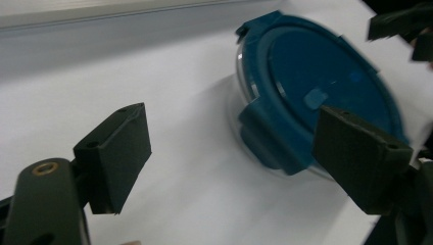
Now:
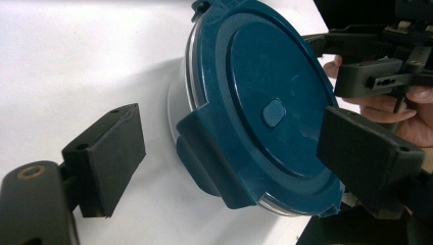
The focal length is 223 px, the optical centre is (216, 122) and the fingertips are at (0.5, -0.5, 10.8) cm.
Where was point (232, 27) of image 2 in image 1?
[269, 39]
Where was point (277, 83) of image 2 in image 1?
[315, 75]
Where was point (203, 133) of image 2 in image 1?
[257, 119]
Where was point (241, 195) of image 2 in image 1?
[294, 162]
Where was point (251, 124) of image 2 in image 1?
[295, 110]
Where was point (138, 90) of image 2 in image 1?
[202, 104]
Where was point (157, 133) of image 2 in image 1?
[222, 133]
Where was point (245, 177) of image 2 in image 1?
[295, 148]
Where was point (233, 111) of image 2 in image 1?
[278, 101]
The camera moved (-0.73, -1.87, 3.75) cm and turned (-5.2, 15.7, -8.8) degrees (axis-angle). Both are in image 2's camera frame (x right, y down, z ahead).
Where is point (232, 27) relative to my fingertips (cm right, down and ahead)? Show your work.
Match in image 1: (269, 39)
Lens distortion: small, but there's too little parallax to triangulate reliably
Estimated depth: about 13.7 cm
Right of the camera = (x - centre x) * depth / focal length = (232 - 216) * 13.7 / 223 = 1.0 cm
Down from the camera = (y - centre y) * depth / focal length = (27 - 122) * 13.7 / 223 = -5.8 cm
Offset = (right, down, depth) - fingertips = (1.0, -5.8, 13.7) - (0.5, -0.5, 10.8) = (0.5, -5.3, 2.9) cm
Is that point where the fingertips would close? no
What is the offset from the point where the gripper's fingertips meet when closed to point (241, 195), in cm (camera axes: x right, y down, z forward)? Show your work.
Match in image 1: (294, 162)
Lens distortion: small
Corrected for the turn = (294, 162) rotated by (5.2, -15.7, 8.8) degrees = (225, 146)
Disparity in y = 146 - 195 = -49 px
Pixels from centre = 146 - 122 = 24 px
Depth = (focal length * move down - pixels from centre * move ahead) / disparity = (223 * (-1.87) - 24 * 3.75) / (-49) = (-417.01 - 90) / (-49) = -507.01 / (-49) = 10.3 cm
Right of the camera = (x - centre x) * depth / focal length = (241 - 216) * 10.3 / 223 = 1.2 cm
Down from the camera = (y - centre y) * depth / focal length = (195 - 122) * 10.3 / 223 = 3.4 cm
Offset = (right, down, depth) - fingertips = (1.2, 3.4, 10.3) - (0.5, -0.5, 10.8) = (0.7, 3.9, -0.5) cm
Is that point where the fingertips would close? no
